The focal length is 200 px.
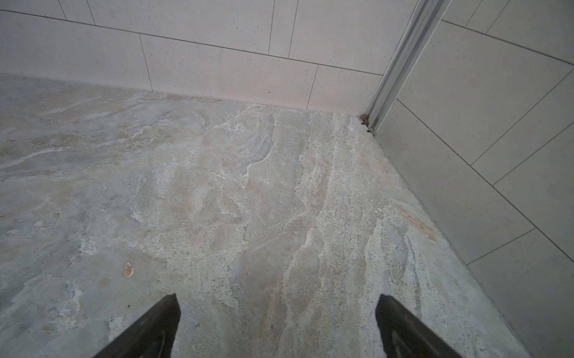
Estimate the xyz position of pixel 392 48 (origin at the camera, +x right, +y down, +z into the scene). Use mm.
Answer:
(199, -231, 413)

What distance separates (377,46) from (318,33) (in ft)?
0.391

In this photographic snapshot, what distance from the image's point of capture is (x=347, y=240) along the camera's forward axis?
224 mm

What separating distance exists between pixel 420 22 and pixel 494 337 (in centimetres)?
42.6

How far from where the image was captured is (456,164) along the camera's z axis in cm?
32.1

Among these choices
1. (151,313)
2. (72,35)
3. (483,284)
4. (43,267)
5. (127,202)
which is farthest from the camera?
(72,35)

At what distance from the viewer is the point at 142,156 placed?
0.244 metres

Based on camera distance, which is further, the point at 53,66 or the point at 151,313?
the point at 53,66

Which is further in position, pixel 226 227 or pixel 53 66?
pixel 53 66

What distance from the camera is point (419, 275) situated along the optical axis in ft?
0.699

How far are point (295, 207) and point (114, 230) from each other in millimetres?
181

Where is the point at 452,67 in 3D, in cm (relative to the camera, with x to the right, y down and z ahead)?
(25.5, -16.0, 34.1)

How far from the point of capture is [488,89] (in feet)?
0.966

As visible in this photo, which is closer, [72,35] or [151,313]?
[151,313]

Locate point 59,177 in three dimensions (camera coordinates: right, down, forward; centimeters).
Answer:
(-24.0, -0.2, 19.9)

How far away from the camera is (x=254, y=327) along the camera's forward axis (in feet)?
0.482

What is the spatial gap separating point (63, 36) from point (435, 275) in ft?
1.985

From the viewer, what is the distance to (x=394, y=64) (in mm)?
419

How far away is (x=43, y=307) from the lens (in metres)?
0.126

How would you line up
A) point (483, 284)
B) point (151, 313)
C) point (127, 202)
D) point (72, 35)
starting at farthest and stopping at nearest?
point (72, 35) > point (483, 284) > point (127, 202) > point (151, 313)

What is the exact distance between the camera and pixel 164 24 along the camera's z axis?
13.04 inches

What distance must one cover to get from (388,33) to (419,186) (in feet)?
0.877

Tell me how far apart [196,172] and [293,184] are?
122mm
